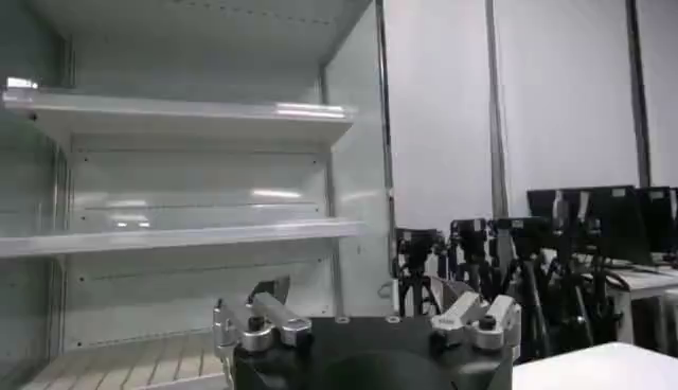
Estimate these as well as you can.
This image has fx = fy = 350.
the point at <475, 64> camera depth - 197.2 centimetres.
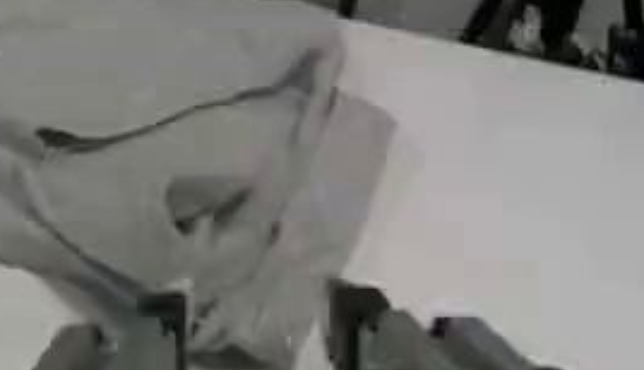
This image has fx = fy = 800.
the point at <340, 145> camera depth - 38.2 centimetres.
